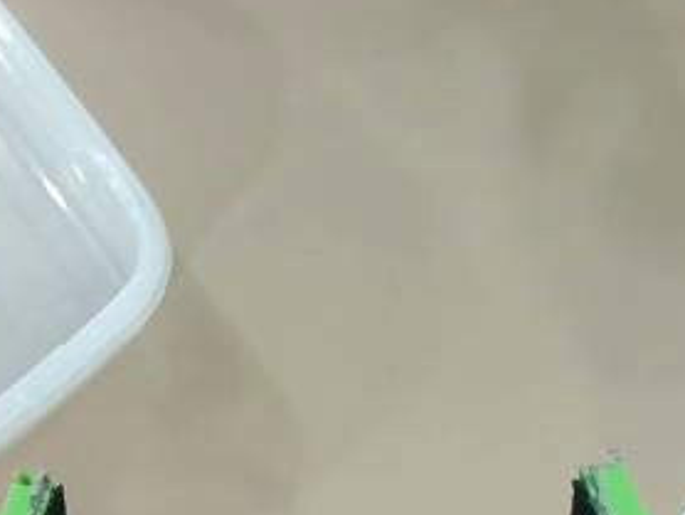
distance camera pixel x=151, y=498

Approximately 41.9 centimeters.

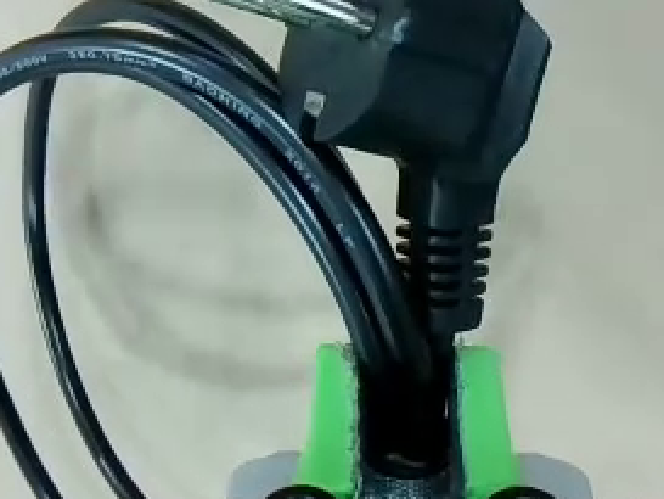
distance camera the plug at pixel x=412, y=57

Approximately 11.9 centimeters.

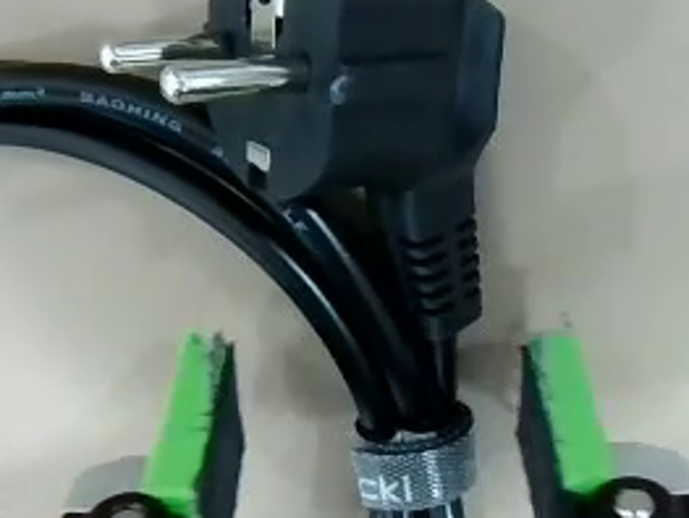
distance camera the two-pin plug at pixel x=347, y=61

Approximately 10.9 centimeters.

